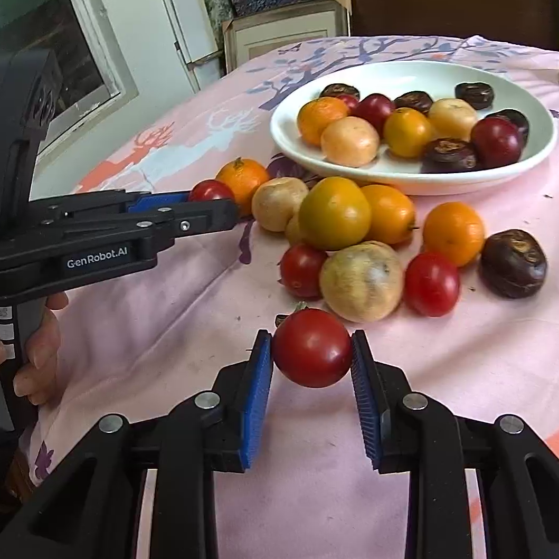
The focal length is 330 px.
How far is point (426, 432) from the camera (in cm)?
6.5
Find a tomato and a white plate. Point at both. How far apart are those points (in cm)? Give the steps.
Tomato: at (311, 344), depth ~ 10.8 cm
White plate: at (394, 77), depth ~ 33.5 cm
Gap in the image plane ~ 26.2 cm
Depth gap = 33.5 - 10.8 = 22.7 cm
Straight-line distance = sqrt(gap in the image plane**2 + depth gap**2) = sqrt(26.2**2 + 22.7**2) = 34.7 cm
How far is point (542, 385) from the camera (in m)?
0.112
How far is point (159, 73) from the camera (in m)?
1.164
